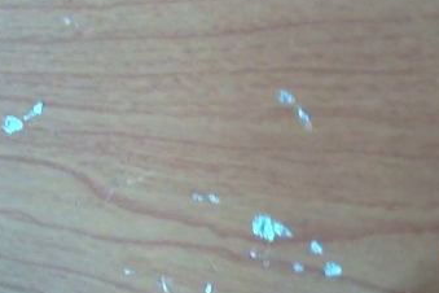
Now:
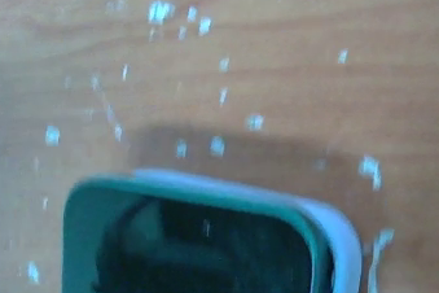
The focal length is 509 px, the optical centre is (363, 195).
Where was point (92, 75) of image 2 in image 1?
[162, 278]
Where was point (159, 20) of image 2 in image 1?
[266, 241]
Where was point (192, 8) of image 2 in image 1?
[316, 243]
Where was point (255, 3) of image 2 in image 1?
[414, 268]
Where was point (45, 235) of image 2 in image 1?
out of view
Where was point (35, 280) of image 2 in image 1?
out of view
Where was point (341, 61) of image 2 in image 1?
out of view
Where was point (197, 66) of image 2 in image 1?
out of view
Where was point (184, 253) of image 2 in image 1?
out of view
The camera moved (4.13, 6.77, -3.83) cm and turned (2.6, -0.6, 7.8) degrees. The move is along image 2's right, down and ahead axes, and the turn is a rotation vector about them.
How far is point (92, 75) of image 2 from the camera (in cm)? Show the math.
Same point in image 1: (162, 278)
Lens distortion: small
With the camera's turn undone = (162, 278) rotated by (-2.6, 0.6, -7.8) degrees = (181, 328)
Parallax in y = 328 − 75 = 253 px
Pixels from centre = 328 − 195 = 133 px
Depth = (focal length × move down − pixels from centre × move ahead) / parallax = (509 × 6.77 − 133 × (-3.83)) / 253 = (3445.93 − (-509.39)) / 253 = 3955.32 / 253 = 15.6 cm
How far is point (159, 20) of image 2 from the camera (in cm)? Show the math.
Same point in image 1: (266, 241)
Lens distortion: small
With the camera's turn undone = (266, 241) rotated by (-2.6, 0.6, -7.8) degrees = (280, 277)
Parallax in y = 277 − 20 = 257 px
Pixels from centre = 277 − 195 = 82 px
Depth = (focal length × move down − pixels from centre × move ahead) / parallax = (509 × 6.77 − 82 × (-3.83)) / 257 = (3445.93 − (-314.06)) / 257 = 3759.99 / 257 = 14.6 cm
